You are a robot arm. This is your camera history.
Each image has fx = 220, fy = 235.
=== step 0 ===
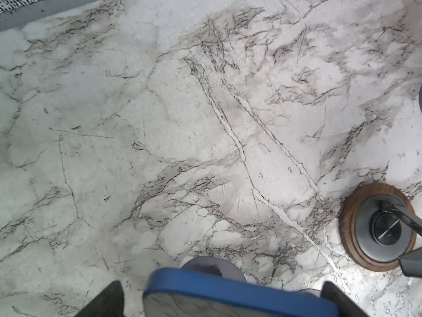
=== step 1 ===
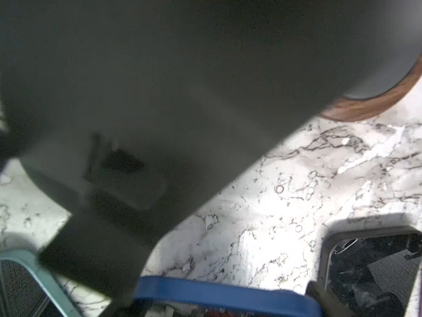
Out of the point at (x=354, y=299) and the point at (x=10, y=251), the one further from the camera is the point at (x=354, y=299).
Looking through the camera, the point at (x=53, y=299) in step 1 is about 0.117 meters away.
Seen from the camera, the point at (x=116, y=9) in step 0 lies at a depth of 0.230 meters.
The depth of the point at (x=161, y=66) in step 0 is 0.230 meters.
